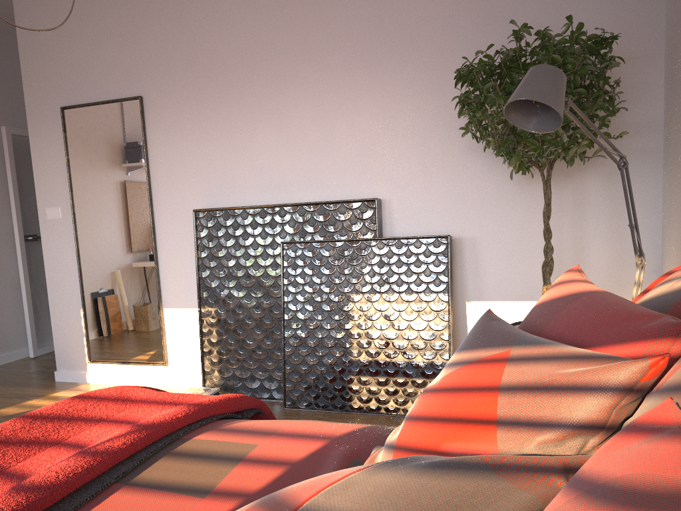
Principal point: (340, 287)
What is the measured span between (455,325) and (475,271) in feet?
1.11

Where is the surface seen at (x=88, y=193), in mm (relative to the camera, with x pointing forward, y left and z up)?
(4193, 1792, 669)

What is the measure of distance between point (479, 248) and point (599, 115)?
92cm

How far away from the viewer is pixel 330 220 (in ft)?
11.6

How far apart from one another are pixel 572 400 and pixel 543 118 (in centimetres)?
127

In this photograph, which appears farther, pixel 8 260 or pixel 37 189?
pixel 8 260

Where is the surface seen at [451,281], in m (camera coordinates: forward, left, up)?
(3.27, -0.62, 0.03)

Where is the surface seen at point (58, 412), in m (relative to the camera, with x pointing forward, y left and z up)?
(1.75, 0.84, -0.37)

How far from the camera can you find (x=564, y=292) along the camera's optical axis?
153cm

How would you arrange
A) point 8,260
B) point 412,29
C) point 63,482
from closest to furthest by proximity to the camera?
1. point 63,482
2. point 412,29
3. point 8,260

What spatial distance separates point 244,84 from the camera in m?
3.70

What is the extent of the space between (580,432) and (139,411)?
4.52 feet

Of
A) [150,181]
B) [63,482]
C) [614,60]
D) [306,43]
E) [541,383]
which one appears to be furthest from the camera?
[150,181]

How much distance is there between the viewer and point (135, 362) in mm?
4248

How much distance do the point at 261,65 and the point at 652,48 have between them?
85.7 inches

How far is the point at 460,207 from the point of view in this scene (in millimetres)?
3371

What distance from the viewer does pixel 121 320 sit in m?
4.25

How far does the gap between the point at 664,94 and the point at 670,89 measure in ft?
0.56

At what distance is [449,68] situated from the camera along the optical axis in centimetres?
328

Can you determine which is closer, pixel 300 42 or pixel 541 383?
pixel 541 383

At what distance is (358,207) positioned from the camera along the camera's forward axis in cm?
348

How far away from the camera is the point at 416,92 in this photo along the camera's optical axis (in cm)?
336

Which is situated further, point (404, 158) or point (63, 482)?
point (404, 158)
